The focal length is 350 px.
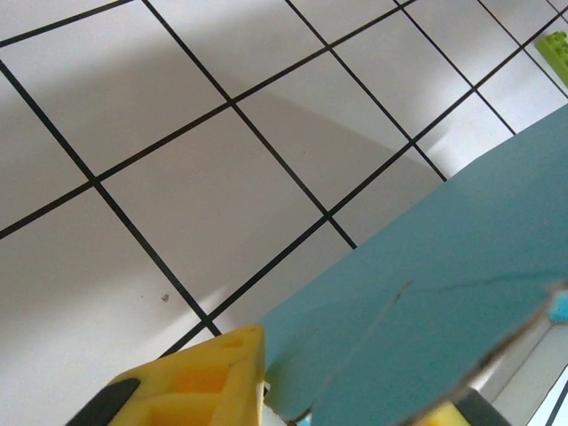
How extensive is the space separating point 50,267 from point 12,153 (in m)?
0.067

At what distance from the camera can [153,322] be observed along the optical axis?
0.183m

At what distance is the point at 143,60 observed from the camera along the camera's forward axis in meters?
0.227

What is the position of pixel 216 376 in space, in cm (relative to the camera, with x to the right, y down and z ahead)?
(-1.3, 3.2, 7.0)

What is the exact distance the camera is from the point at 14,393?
15.9 cm

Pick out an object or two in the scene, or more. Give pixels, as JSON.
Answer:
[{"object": "green scrap", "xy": [558, 49]}, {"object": "turquoise card", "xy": [444, 294]}]

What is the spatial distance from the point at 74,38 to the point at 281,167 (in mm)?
153

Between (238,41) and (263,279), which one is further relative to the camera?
(238,41)

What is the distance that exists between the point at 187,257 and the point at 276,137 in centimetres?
10.0

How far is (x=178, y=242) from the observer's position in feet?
0.655

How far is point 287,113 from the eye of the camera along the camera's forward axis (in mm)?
247

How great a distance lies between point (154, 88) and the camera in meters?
0.224

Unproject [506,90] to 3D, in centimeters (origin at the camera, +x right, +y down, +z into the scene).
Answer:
(21.0, -11.7, 32.6)

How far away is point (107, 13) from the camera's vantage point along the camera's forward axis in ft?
0.755

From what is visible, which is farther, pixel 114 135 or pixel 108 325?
pixel 114 135

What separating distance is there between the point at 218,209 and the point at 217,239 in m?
0.018

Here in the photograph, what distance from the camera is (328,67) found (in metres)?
0.271

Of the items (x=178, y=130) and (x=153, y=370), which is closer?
(x=153, y=370)
